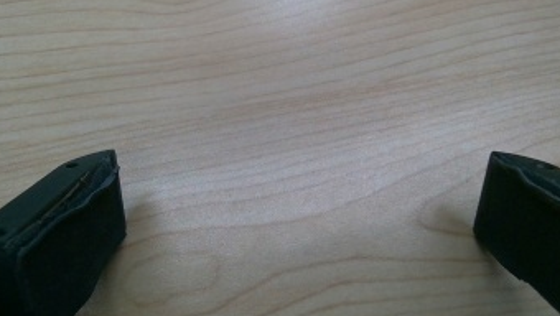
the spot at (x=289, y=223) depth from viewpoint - 0.098 m
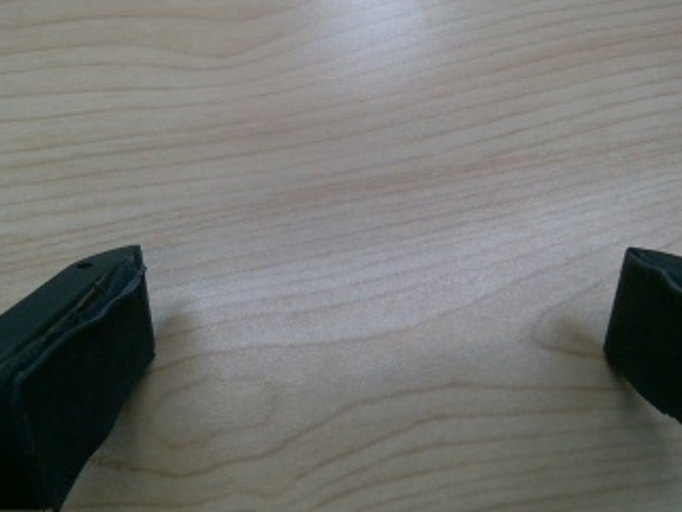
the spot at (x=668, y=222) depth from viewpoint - 0.111 m
